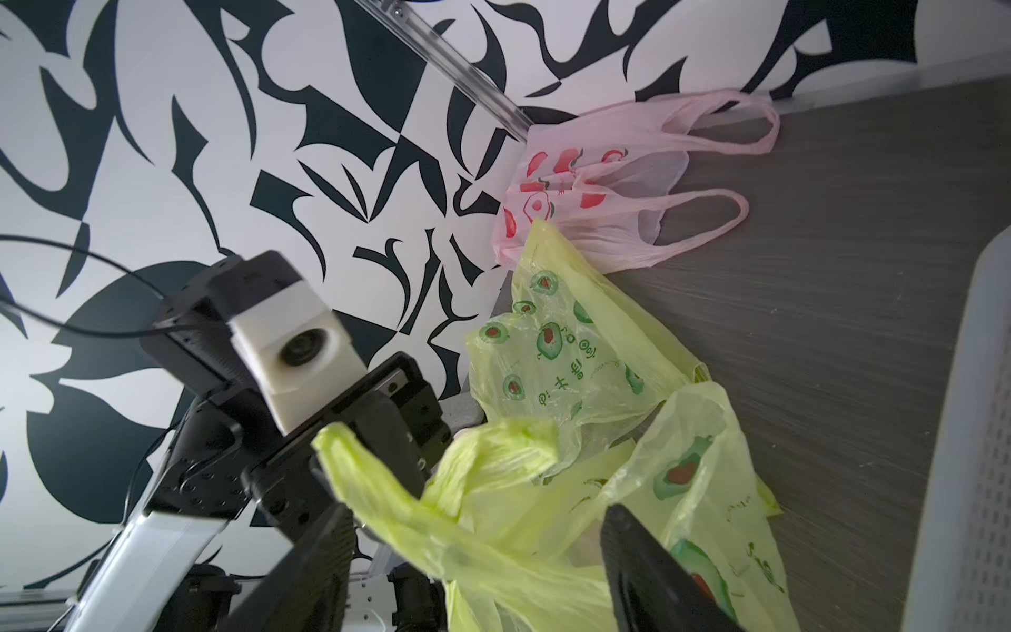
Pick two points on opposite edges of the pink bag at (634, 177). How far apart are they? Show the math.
Physical size: about 24.5 cm
Edges: (623, 104), (648, 266)
Apparent size = sqrt((648 - 623)^2 + (266 - 104)^2) = 164 px
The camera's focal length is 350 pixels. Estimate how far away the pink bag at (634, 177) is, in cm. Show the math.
Depth = focal length * physical size / apparent size = 350 * 24.5 / 164 = 52.3 cm
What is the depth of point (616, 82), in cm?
52.9
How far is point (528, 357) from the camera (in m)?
0.59
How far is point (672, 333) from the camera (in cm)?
42.1
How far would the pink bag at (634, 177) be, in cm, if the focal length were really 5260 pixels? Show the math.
Depth = focal length * physical size / apparent size = 5260 * 24.5 / 164 = 785.8 cm
